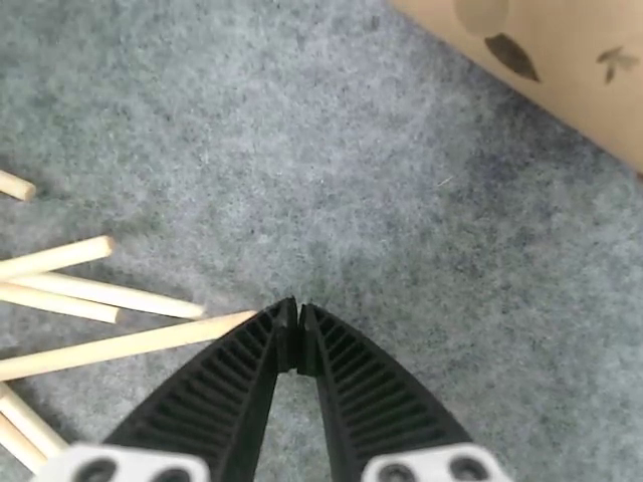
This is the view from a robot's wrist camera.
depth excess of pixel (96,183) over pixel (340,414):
53 mm
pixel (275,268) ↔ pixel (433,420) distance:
67 mm
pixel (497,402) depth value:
132 mm
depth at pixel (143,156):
142 mm
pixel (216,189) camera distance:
140 mm
